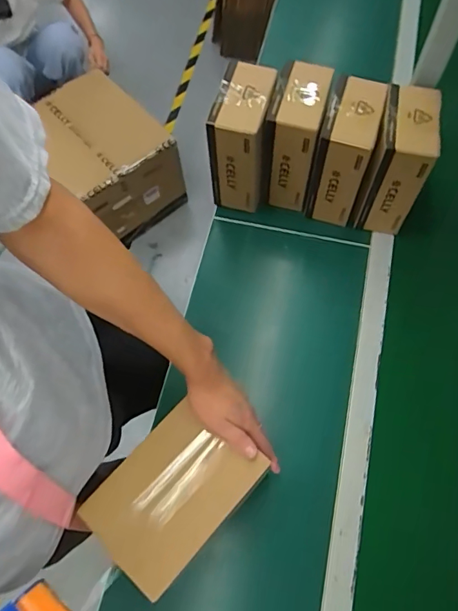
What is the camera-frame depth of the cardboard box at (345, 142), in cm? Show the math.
Opposite edges: (368, 79), (327, 223)
Real size across the view: about 25.9 cm
Apparent size = sqrt((368 - 327)^2 + (223 - 79)^2) = 150 px
Focal length: about 450 px
Depth = focal length * real size / apparent size = 450 * 25.9 / 150 = 77.7 cm
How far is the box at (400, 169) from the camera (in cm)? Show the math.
Opposite edges: (424, 87), (380, 233)
Real size across the view: about 26.2 cm
Apparent size = sqrt((424 - 380)^2 + (233 - 87)^2) = 152 px
Depth = focal length * real size / apparent size = 450 * 26.2 / 152 = 77.6 cm
